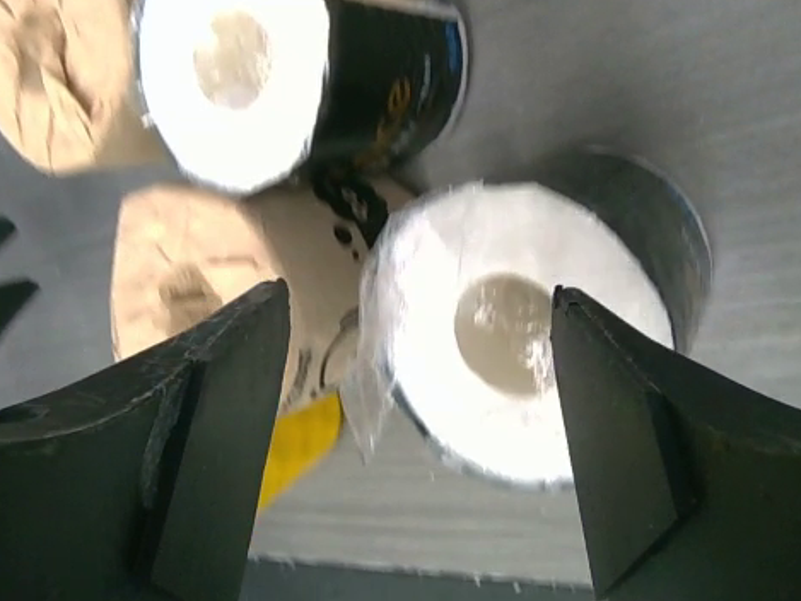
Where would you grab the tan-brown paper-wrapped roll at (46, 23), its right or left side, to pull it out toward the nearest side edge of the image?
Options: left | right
left

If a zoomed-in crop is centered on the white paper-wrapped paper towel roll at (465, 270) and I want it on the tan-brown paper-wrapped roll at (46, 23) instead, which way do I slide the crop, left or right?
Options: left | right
left

